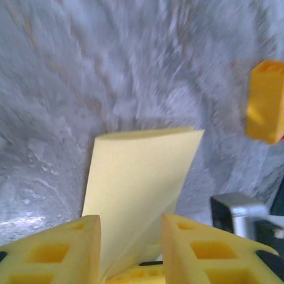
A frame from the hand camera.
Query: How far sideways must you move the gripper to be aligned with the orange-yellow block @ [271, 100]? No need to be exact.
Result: About 14 cm to the right.
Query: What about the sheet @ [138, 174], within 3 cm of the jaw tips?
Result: No.
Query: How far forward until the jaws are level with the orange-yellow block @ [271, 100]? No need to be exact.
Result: Around 15 cm to go.
